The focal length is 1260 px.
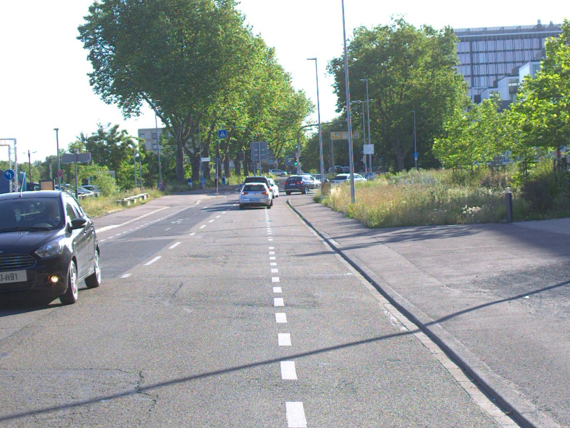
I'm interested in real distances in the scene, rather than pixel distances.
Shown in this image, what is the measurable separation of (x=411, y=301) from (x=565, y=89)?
110ft

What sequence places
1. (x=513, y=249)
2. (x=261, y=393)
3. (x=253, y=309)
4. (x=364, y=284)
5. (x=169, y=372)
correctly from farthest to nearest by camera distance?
(x=513, y=249)
(x=364, y=284)
(x=253, y=309)
(x=169, y=372)
(x=261, y=393)

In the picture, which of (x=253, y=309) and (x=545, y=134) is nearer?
(x=253, y=309)

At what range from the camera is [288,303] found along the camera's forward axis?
15.2m

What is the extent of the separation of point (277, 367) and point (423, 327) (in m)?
3.19

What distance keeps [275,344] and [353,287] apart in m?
5.98

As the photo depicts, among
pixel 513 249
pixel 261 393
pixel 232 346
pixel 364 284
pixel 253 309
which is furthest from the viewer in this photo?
pixel 513 249

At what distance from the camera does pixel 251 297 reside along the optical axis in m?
16.0

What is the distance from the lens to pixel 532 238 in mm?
25355

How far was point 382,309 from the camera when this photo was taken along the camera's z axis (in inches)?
577

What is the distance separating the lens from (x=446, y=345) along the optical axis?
1169 centimetres

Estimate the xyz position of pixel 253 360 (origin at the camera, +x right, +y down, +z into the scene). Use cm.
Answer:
(-27, 122, 1054)

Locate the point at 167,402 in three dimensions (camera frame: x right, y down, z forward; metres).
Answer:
(-0.82, 1.30, 8.73)

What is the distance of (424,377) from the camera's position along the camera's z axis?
9.87 meters

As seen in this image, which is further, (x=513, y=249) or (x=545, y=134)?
(x=545, y=134)

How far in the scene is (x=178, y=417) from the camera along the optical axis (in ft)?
26.7

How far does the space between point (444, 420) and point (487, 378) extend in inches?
72.2

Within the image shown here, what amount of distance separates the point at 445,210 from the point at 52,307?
2369 centimetres

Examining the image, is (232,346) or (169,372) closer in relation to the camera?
(169,372)

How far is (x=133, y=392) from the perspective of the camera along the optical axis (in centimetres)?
904

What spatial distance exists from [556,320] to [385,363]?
2575mm

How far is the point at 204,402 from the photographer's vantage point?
8767 millimetres

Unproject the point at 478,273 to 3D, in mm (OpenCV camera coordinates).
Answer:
(2862, 875, 18672)
